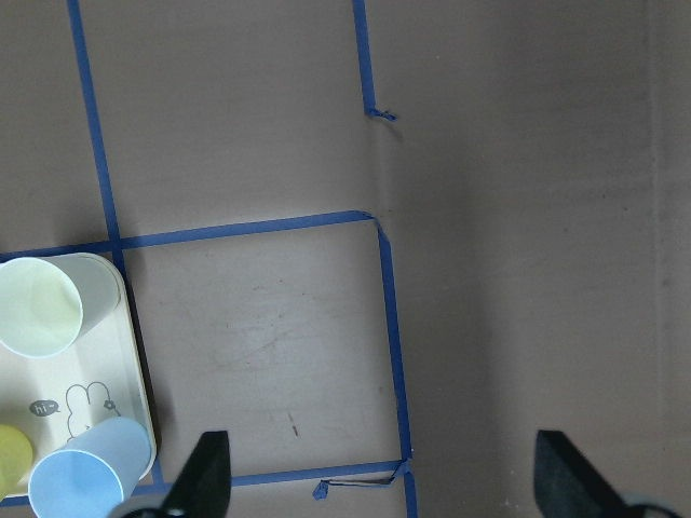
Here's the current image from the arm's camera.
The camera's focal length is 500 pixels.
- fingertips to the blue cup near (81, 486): 40.6cm
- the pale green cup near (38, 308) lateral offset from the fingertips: 29.7cm left
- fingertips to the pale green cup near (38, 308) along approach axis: 29.3cm
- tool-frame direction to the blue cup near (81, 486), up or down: down
